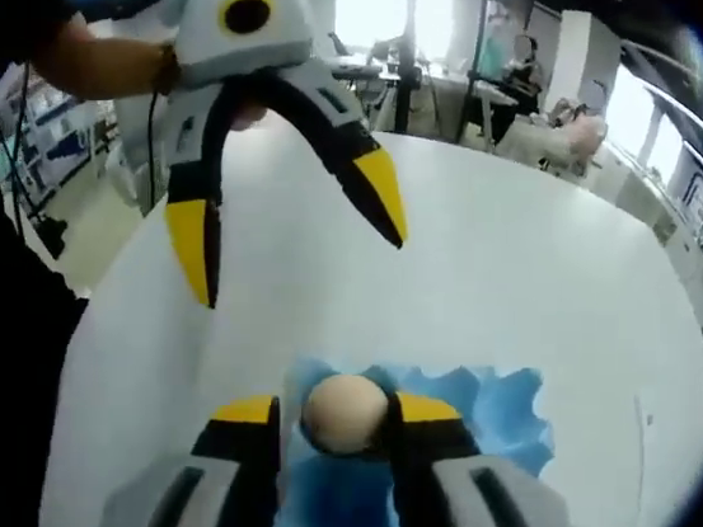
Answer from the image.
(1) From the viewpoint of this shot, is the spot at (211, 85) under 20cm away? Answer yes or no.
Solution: yes
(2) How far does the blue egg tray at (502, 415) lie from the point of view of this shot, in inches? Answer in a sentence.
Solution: The blue egg tray at (502, 415) lies at roughly 4.8in from the camera.
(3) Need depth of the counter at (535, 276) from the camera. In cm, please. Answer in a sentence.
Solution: From the viewpoint of this photo, the counter at (535, 276) is 22.5cm away.
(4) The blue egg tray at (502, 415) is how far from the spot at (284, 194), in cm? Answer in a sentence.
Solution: Measured point to point, the spot at (284, 194) and the blue egg tray at (502, 415) are 28.0cm apart.
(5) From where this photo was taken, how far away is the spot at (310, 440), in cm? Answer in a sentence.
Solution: In camera coordinates, the spot at (310, 440) has a depth of 10.0cm.
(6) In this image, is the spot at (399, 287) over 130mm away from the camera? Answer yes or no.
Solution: yes
